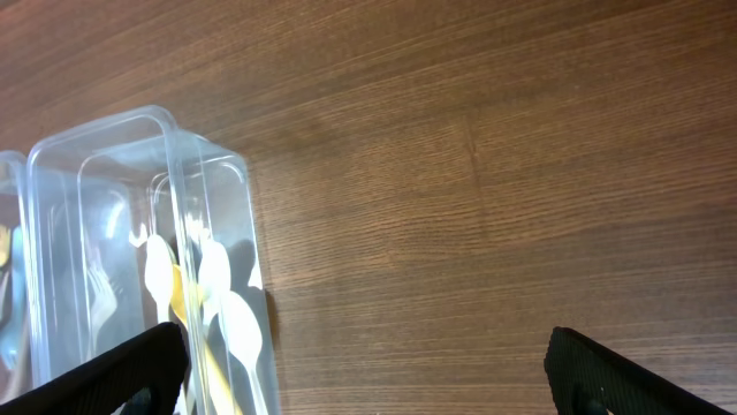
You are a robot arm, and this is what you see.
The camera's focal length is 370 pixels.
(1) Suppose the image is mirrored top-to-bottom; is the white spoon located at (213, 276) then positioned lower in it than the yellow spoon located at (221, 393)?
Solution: yes
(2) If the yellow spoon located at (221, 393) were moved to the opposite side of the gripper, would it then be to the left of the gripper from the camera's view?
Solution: no
